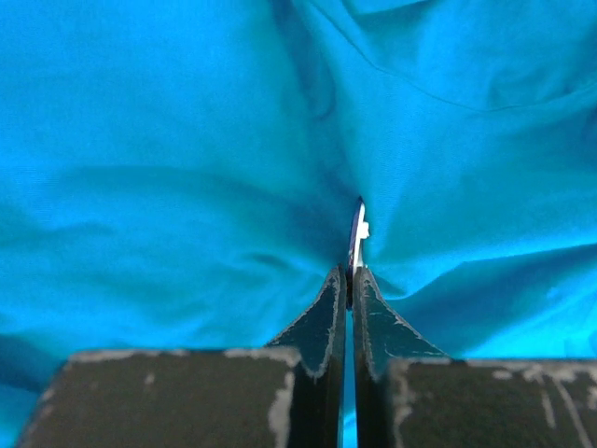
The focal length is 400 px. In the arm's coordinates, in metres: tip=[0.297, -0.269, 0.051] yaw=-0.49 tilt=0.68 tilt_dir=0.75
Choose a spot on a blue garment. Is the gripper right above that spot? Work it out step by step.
Blue garment: pixel (180, 130)
Where the gripper would land: (336, 254)
Offset right in the image ≈ -0.059 m
Offset up in the image ≈ 0.053 m
Image right, in the arm's axes = (cos(yaw), sin(yaw)) = (cos(-0.49), sin(-0.49)) = (0.882, -0.471)
Image up, in the arm's axes = (-sin(yaw), cos(yaw)) = (0.471, 0.882)
Move = offset right × image right + offset up × image up = -0.059 × (0.882, -0.471) + 0.053 × (0.471, 0.882) = (-0.027, 0.075) m
New position = tip + move = (0.297, -0.269) + (-0.027, 0.075) = (0.270, -0.194) m
Distance to move = √((-0.027)² + 0.075²) = 0.080 m
Lined up (within 0.02 m)? 0.080 ≥ 0.02, so no
